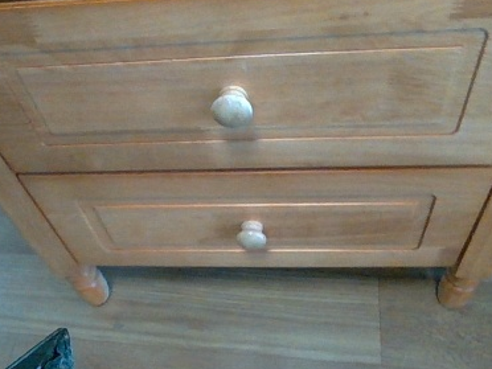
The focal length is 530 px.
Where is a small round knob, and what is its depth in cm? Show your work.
Pixel: (232, 106)
Endpoints: (210, 107), (251, 107)
Apparent size = 251 - 210 = 41 px
Real size ≈ 2.5 cm
Distance from the camera = focal length · real size / apparent size = 530 · 2.5 / 41 = 32.3 cm
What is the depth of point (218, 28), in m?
0.29
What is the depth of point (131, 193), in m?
0.43
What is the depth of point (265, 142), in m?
0.37
